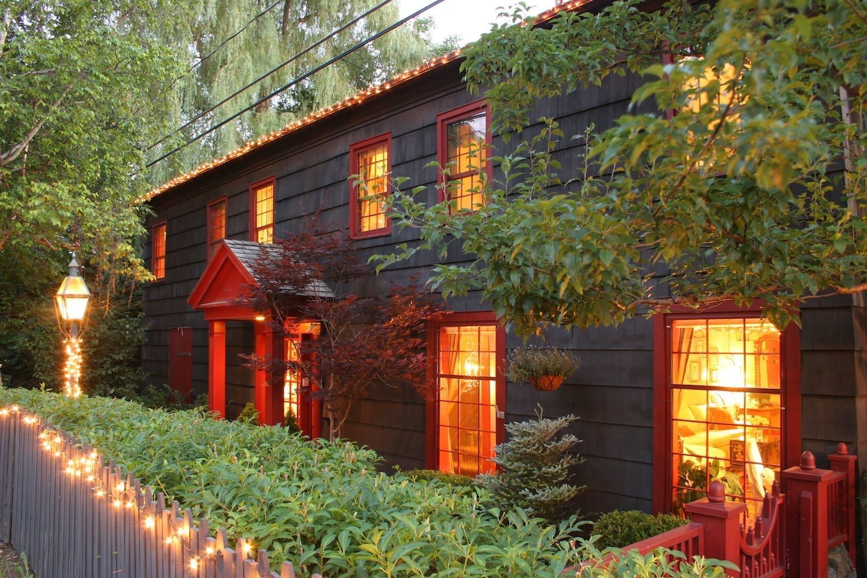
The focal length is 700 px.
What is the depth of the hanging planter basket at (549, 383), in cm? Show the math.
Edges: (529, 381), (564, 381)
Real size ≈ 35.2 cm
Apparent size = 564 - 529 = 35 px
Distance from the camera = focal length * real size / apparent size = 700 * 35.2 / 35 = 704.0 cm
